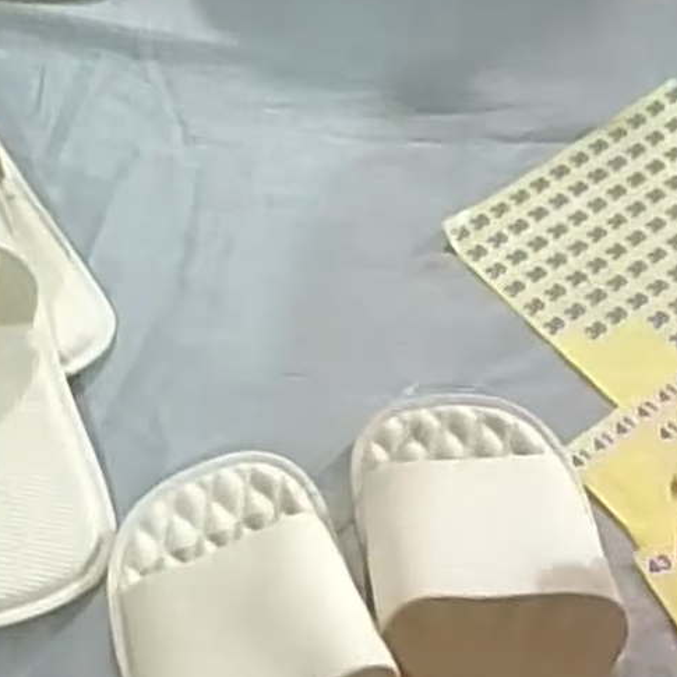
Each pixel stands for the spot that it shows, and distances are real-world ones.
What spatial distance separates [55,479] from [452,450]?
0.18 m

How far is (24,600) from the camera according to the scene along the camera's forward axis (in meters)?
0.43

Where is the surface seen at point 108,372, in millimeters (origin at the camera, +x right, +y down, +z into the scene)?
(-110, 16, 505)

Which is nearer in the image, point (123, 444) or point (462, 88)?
point (123, 444)

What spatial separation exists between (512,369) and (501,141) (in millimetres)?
145

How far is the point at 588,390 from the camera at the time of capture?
49.8 centimetres

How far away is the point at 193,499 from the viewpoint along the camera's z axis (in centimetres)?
44.9

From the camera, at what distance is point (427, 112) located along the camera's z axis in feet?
1.97

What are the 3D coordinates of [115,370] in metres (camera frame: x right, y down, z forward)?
(-0.107, 0.016, 0.507)

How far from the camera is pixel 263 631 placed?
0.39m

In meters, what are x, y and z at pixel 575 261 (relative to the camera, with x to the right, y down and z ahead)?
(0.119, -0.038, 0.539)

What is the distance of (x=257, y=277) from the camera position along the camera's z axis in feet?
1.77

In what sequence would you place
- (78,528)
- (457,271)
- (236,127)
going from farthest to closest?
(236,127) → (457,271) → (78,528)

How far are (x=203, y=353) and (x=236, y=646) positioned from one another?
16.8 centimetres

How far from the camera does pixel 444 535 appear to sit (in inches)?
16.29

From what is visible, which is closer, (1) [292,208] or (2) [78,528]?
(2) [78,528]

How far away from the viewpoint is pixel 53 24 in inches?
25.13

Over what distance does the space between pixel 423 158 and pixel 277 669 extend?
30.4cm

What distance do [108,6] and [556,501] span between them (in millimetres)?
408

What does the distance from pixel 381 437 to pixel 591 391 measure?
10.3 centimetres

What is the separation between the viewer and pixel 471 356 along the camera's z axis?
0.51 meters

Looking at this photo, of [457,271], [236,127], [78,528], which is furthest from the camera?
[236,127]

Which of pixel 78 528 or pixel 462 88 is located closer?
pixel 78 528
